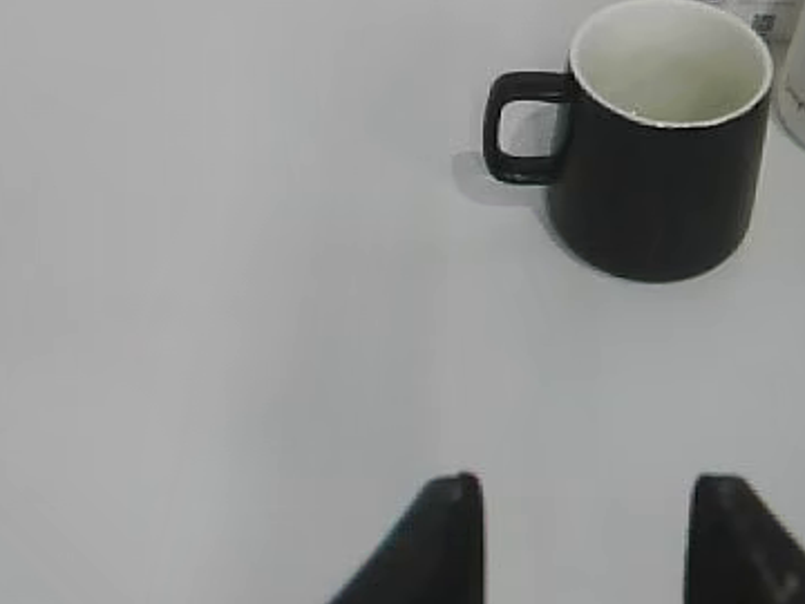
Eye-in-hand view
(1) If the end effector travels 68 centimetres straight along where it's pointed, does it stop short of the black cup? (yes/no)
Solution: No
(2) What lateral correction lines the TCP up with the black cup? Answer in a sentence.
Solution: The lateral move that lines the hand up with the black cup is 3.0 centimetres right.
